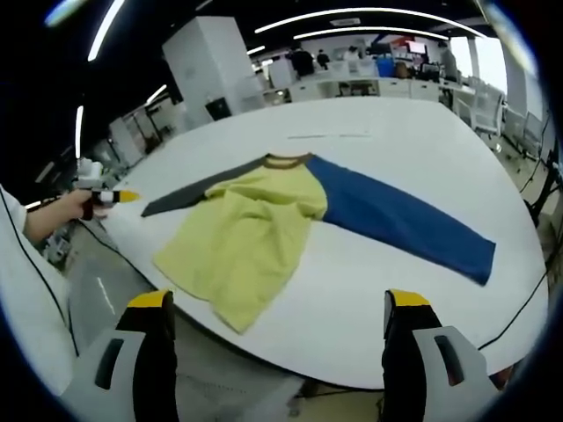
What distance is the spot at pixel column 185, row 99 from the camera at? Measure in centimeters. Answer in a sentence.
Measured from the camera, the spot at pixel column 185, row 99 is 267.1 centimeters away.
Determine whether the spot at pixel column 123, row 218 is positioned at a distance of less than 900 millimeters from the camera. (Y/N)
Y.
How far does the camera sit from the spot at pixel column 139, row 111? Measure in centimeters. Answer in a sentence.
The spot at pixel column 139, row 111 is at a depth of 400.4 centimeters.
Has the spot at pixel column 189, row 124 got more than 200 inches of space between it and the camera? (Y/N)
N.
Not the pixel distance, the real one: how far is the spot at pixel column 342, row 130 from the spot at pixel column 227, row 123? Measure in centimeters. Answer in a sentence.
A straight line from the spot at pixel column 342, row 130 to the spot at pixel column 227, row 123 would be 86.3 centimeters long.
